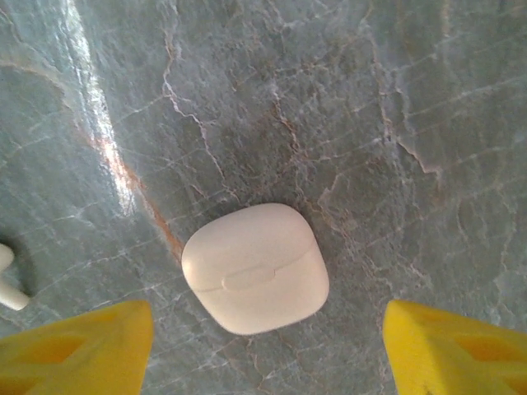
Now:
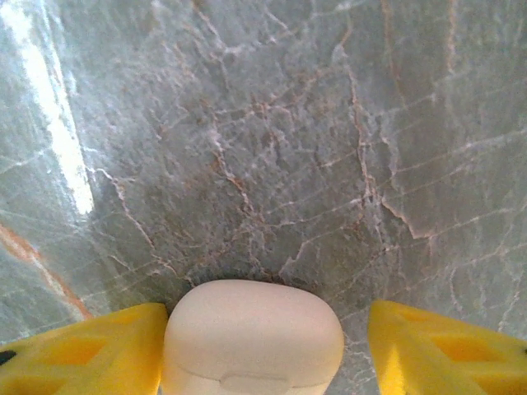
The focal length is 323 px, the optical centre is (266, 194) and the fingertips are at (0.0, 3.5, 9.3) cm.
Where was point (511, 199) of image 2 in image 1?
[502, 139]
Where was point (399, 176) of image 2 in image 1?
[410, 119]
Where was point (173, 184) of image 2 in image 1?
[242, 126]
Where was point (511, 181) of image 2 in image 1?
[501, 123]
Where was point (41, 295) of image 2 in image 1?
[138, 218]
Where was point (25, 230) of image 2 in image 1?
[134, 163]
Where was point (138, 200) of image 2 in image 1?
[216, 139]
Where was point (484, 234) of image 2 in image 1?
[482, 169]
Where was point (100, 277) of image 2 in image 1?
[182, 203]
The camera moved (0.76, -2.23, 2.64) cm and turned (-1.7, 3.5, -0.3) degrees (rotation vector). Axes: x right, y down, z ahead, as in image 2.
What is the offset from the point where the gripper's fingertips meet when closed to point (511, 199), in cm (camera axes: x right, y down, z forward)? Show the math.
In image 1: (502, 139)
Lens distortion: small
Corrected for the turn = (502, 139) rotated by (1.7, -3.5, 0.3) degrees = (474, 133)
Parallax in y = 133 - 199 = -66 px
Pixels from centre = 133 - 194 = -61 px
Depth = (focal length * move down - pixels from centre * move ahead) / parallax = (323 * (-2.23) - (-61) * 2.64) / (-66) = (-720.29 - (-161.04)) / (-66) = -559.25 / (-66) = 8.5 cm
Right of the camera = (x - centre x) * depth / focal length = (511 - 266) * 8.5 / 323 = 6.4 cm
Down from the camera = (y - centre y) * depth / focal length = (199 - 194) * 8.5 / 323 = 0.1 cm
Offset = (right, down, depth) - fingertips = (6.4, 0.1, 8.5) - (0.0, 3.5, 9.3) = (6.4, -3.4, -0.8) cm
Between the fingers? no
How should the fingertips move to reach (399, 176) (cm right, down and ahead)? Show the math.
In image 1: (410, 119)
Lens distortion: small
Corrected for the turn = (410, 119) rotated by (1.7, -3.5, 0.3) degrees = (388, 112)
Parallax in y = 112 - 176 = -64 px
Pixels from centre = 112 - 194 = -82 px
Depth = (focal length * move down - pixels from centre * move ahead) / parallax = (323 * (-2.23) - (-82) * 2.64) / (-64) = (-720.29 - (-216.48)) / (-64) = -503.81 / (-64) = 7.9 cm
Right of the camera = (x - centre x) * depth / focal length = (399 - 266) * 7.9 / 323 = 3.3 cm
Down from the camera = (y - centre y) * depth / focal length = (176 - 194) * 7.9 / 323 = -0.4 cm
Offset = (right, down, depth) - fingertips = (3.3, -0.4, 7.9) - (0.0, 3.5, 9.3) = (3.3, -3.9, -1.4) cm
Between the fingers? no
